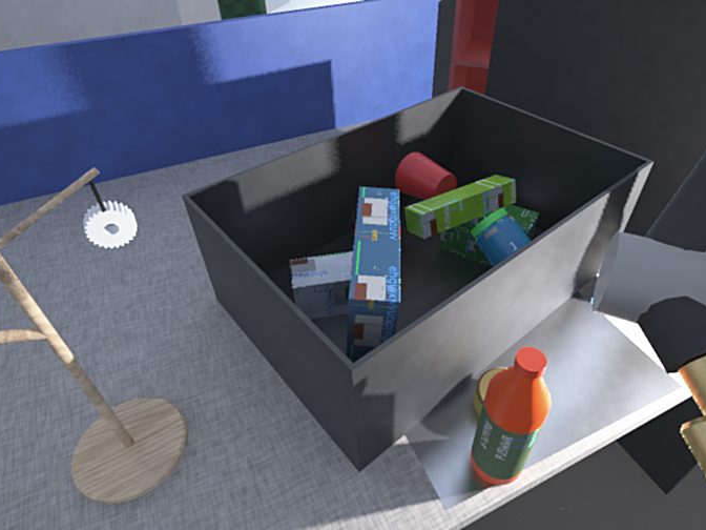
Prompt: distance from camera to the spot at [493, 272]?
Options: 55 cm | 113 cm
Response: 55 cm

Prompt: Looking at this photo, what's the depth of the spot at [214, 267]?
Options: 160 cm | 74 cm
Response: 74 cm

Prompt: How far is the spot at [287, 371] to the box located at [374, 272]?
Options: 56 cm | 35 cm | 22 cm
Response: 22 cm

